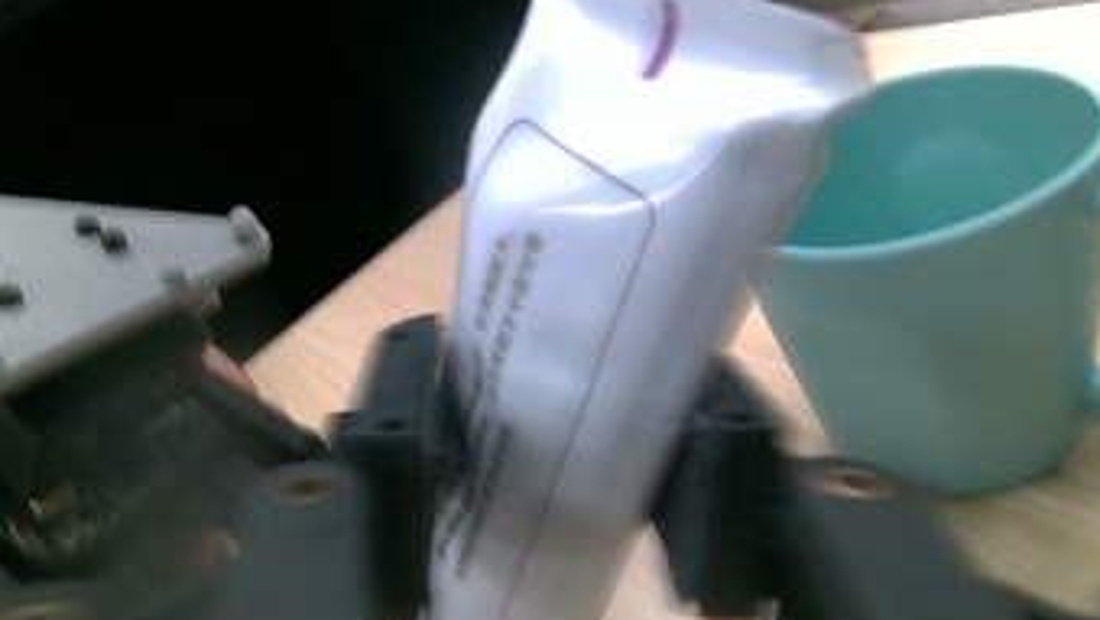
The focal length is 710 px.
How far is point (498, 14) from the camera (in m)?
1.41
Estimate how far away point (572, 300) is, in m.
0.07
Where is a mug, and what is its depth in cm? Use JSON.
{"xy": [929, 290], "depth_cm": 15.9}
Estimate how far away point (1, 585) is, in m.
0.13
